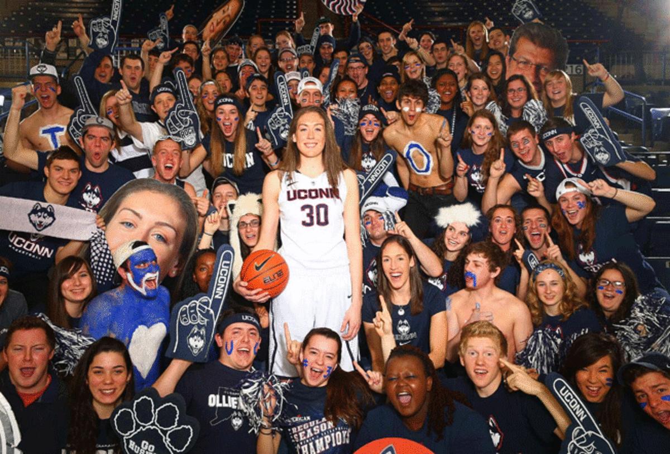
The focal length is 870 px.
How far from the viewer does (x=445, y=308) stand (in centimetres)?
489

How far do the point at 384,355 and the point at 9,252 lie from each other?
7.84ft

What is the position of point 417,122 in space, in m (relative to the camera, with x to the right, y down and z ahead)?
(0.62, -0.78, 6.52)

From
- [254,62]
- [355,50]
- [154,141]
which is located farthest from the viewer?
[355,50]

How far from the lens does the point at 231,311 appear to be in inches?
177

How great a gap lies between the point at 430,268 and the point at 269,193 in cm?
123

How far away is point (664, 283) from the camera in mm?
6270

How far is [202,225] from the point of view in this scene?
5.46m

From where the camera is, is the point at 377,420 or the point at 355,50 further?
the point at 355,50

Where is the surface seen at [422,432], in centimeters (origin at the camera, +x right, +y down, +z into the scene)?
(40, 93, 394)

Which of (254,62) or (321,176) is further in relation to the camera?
(254,62)

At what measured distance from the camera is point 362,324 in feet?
16.3

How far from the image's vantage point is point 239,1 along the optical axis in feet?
28.8

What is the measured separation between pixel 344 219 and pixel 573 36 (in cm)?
1096

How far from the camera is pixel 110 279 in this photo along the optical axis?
16.5 ft

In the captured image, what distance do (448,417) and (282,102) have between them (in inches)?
123

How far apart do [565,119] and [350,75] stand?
2.16m

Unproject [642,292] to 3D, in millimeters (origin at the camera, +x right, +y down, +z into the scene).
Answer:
(1913, 405, 5430)

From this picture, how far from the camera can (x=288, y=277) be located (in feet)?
14.8

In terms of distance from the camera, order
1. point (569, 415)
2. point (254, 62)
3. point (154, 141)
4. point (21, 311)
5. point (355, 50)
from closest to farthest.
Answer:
point (569, 415), point (21, 311), point (154, 141), point (254, 62), point (355, 50)

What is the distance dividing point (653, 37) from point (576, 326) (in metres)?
11.5

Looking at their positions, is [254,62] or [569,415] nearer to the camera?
[569,415]

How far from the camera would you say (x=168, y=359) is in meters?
4.78
